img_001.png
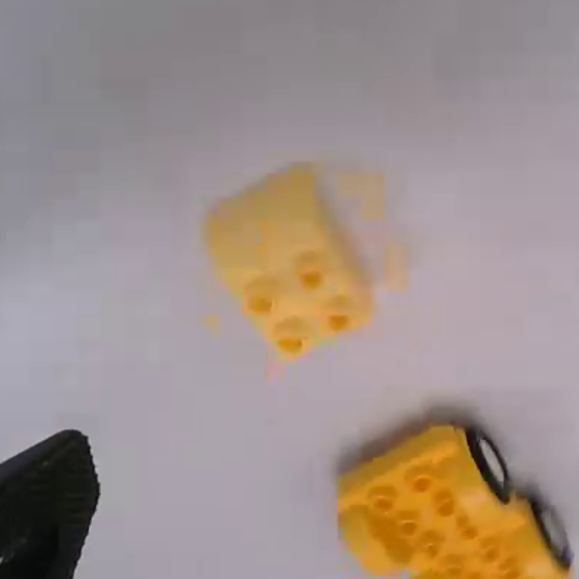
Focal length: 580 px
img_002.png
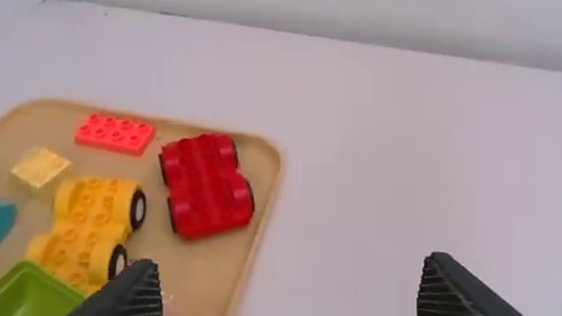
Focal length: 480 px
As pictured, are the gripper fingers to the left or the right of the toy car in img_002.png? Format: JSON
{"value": "right"}
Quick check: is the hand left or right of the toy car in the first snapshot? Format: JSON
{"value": "left"}
